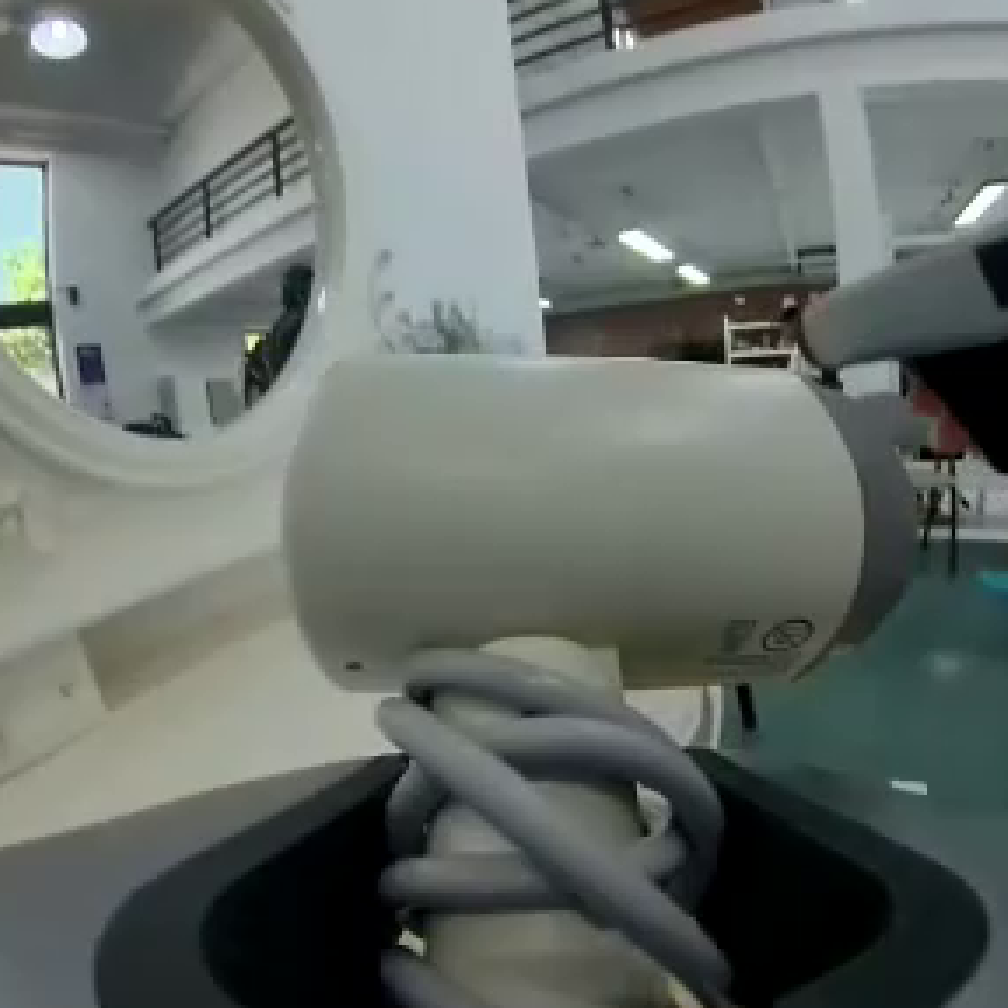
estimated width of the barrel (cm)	5.3
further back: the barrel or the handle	barrel
